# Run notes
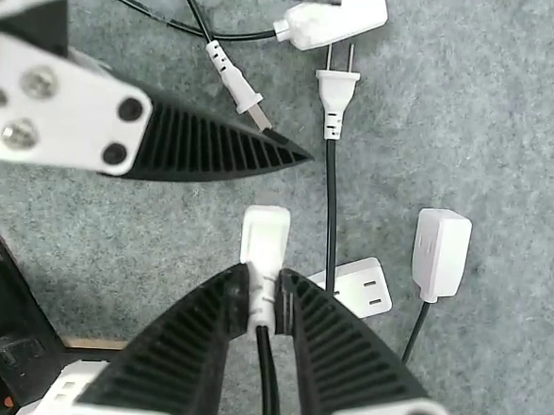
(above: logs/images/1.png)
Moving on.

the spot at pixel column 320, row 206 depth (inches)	10.1
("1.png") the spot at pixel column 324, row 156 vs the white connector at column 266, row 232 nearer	white connector at column 266, row 232
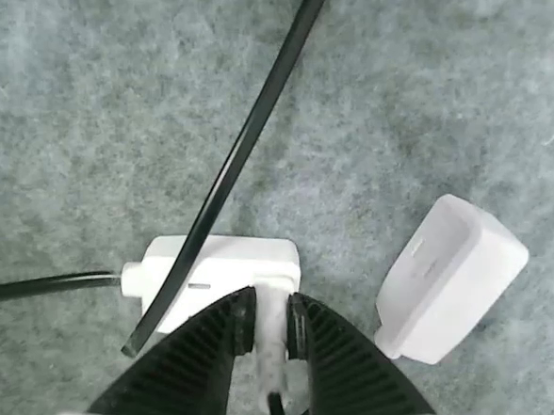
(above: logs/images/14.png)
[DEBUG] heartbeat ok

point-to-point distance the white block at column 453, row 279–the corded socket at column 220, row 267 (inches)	2.7
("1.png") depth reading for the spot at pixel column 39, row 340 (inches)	9.9
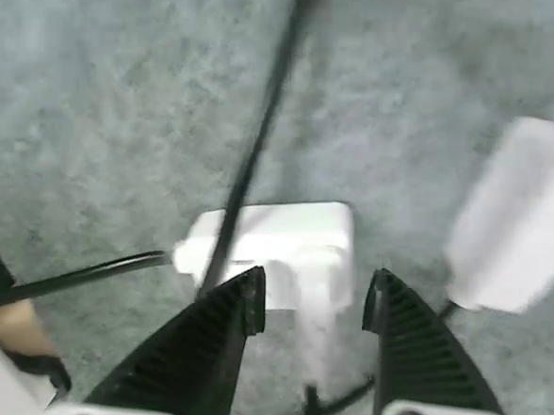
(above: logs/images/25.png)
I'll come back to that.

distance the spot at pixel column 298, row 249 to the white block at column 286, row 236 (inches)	0.2
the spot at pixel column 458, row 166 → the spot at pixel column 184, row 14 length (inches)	3.5
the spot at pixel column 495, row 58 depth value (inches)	4.4
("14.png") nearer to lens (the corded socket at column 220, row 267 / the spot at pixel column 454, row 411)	corded socket at column 220, row 267
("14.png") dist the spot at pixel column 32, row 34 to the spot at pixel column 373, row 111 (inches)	3.8
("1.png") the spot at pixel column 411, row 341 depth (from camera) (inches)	10.8
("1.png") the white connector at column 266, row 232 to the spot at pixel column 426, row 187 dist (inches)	6.4
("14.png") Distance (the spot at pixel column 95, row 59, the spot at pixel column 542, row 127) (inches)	5.3
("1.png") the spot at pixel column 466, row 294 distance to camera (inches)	11.0
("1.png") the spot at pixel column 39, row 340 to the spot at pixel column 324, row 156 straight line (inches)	7.7
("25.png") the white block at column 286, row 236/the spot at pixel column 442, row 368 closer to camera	spot at pixel column 442, row 368
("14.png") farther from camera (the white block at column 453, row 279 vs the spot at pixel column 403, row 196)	spot at pixel column 403, row 196
